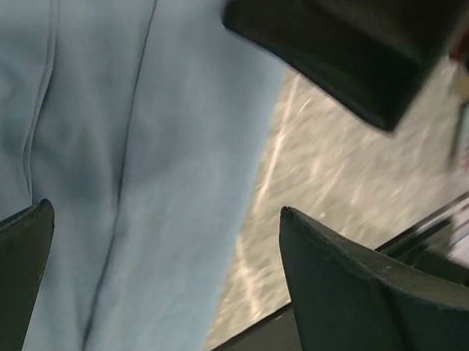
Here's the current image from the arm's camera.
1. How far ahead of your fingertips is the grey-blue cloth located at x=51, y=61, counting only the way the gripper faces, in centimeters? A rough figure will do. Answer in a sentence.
For the fingertips to be even with the grey-blue cloth located at x=51, y=61, the arm must advance 7 cm.
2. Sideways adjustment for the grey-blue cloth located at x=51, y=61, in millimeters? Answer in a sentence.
Centering the tool tip on the grey-blue cloth located at x=51, y=61 calls for a sideways translation of 53 mm left.
